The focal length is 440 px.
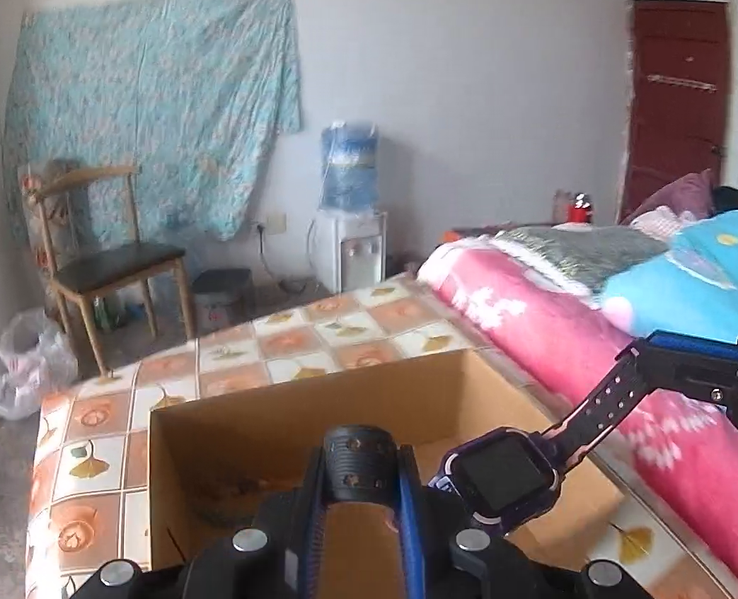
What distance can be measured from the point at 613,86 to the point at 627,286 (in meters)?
2.73

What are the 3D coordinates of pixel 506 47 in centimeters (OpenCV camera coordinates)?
(76.2, -143.7, 206.4)

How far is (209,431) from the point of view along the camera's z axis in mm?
349

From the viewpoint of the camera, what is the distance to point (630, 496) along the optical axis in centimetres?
35.0

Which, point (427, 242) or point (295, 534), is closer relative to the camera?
point (295, 534)

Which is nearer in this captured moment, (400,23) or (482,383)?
(482,383)

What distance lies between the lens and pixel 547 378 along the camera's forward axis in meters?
0.58

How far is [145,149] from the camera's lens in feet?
5.35

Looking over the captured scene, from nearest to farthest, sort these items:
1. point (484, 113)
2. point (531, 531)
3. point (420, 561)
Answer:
point (420, 561) → point (531, 531) → point (484, 113)

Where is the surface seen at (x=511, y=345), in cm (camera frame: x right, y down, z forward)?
(22.7, 7.0, 66.3)

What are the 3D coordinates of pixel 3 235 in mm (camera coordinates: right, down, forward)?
(-1531, -332, 1343)

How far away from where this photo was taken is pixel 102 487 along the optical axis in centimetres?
36.5

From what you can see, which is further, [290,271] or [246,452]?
[290,271]

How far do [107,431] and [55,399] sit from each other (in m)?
0.16

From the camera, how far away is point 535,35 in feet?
6.87

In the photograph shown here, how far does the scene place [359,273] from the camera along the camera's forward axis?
6.607 ft

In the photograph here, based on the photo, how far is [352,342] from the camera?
659 mm

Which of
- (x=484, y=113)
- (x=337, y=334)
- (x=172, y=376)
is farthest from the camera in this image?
(x=484, y=113)

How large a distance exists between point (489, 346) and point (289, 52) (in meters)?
1.69

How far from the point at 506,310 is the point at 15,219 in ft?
6.45

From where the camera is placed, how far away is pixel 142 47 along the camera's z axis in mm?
1448

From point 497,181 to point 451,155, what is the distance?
0.35m

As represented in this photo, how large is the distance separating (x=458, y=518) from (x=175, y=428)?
319 millimetres
